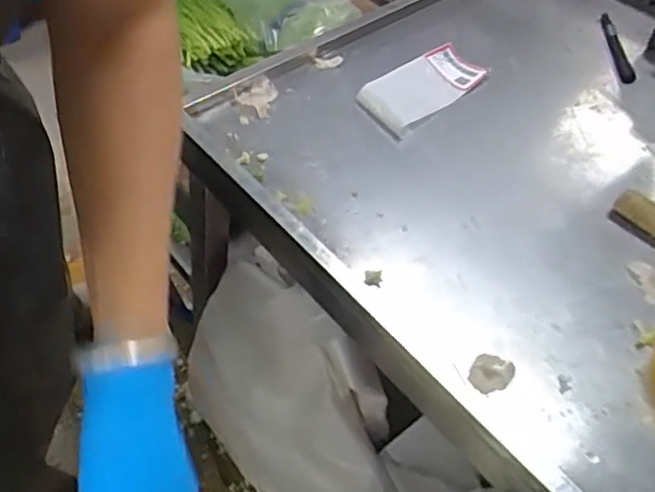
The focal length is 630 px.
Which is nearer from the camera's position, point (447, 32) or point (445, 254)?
point (445, 254)

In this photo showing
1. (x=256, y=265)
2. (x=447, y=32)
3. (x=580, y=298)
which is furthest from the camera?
(x=447, y=32)

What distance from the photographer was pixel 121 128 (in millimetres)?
341

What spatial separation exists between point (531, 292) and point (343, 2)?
1.728 feet

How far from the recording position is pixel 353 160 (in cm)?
69.6

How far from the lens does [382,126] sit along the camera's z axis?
2.373 feet

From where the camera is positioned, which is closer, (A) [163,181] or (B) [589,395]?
(A) [163,181]

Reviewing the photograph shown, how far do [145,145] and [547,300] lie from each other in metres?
0.405

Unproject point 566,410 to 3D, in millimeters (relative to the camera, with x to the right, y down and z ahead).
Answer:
(178, 125, 551)

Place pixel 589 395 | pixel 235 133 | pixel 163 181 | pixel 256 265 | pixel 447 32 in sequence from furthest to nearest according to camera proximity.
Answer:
1. pixel 447 32
2. pixel 256 265
3. pixel 235 133
4. pixel 589 395
5. pixel 163 181

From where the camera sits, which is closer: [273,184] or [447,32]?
[273,184]

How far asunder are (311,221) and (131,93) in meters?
0.298

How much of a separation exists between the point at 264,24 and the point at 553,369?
0.631m

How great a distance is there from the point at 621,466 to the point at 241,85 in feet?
1.655

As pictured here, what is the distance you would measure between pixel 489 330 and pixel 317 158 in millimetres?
239

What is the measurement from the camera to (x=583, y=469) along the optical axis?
0.527m

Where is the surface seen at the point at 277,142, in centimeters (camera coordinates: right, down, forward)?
(-5.7, -11.4, 68.4)

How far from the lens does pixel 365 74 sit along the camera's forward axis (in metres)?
0.771

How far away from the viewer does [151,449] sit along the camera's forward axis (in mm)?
344

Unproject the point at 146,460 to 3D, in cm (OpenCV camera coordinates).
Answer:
(-10.0, 11.6, 34.3)

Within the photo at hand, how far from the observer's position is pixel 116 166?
0.342 meters

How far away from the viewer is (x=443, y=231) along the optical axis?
650 millimetres

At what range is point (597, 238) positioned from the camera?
67.4 cm
